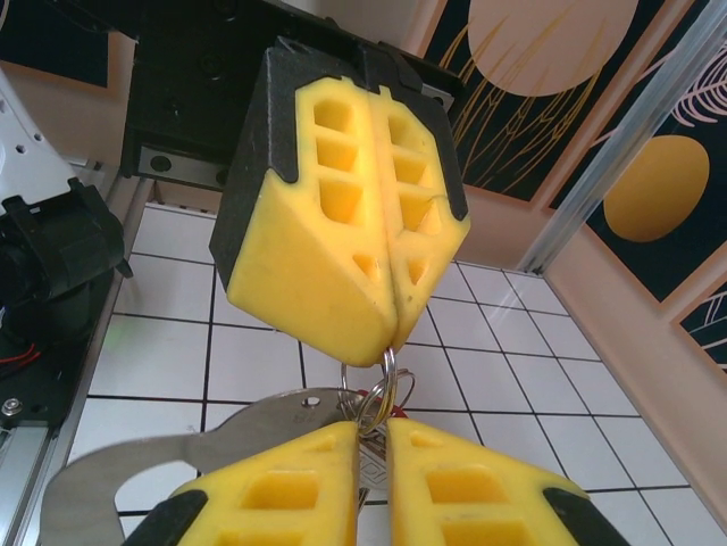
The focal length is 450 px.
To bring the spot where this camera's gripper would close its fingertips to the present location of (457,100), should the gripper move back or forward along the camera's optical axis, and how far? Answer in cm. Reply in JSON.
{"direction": "forward", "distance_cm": 6.3}

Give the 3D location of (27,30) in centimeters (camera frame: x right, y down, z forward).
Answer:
(-39.3, -28.9, 52.1)

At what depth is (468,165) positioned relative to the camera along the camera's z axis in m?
0.76

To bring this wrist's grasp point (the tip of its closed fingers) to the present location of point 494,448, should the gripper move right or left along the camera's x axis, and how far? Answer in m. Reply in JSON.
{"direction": "right", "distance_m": 0.147}

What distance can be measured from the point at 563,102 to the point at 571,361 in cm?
40.9

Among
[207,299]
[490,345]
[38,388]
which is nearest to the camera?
[38,388]

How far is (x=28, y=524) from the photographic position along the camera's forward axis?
30.8cm

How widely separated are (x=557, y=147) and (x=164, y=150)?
76.7 cm

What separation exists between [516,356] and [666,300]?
25.9cm

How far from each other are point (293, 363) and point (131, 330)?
16.9 cm

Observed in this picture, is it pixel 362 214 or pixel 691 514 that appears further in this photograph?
pixel 691 514

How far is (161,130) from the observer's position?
12.6 cm

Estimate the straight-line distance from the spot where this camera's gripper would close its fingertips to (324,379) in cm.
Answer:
41.0

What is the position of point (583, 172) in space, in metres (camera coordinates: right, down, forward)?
(0.400, -0.191, 0.810)

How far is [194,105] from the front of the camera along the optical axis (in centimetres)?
12.3

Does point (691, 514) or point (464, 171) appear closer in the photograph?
point (691, 514)

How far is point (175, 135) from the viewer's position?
12.8 centimetres

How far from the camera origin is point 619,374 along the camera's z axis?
2.322 feet

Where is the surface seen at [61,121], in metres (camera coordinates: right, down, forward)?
(-0.404, -0.209, 0.595)

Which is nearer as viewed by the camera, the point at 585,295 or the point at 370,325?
the point at 370,325

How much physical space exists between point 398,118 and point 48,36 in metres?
0.62

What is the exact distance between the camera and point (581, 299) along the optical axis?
0.83 meters

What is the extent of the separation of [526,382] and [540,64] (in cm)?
46.8

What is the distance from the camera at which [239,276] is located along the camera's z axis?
0.10 meters

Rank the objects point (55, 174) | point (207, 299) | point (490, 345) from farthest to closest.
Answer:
point (490, 345) > point (207, 299) > point (55, 174)

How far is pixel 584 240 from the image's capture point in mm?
841

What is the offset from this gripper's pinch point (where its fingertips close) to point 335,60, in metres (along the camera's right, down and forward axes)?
(-0.009, -0.090, 0.022)
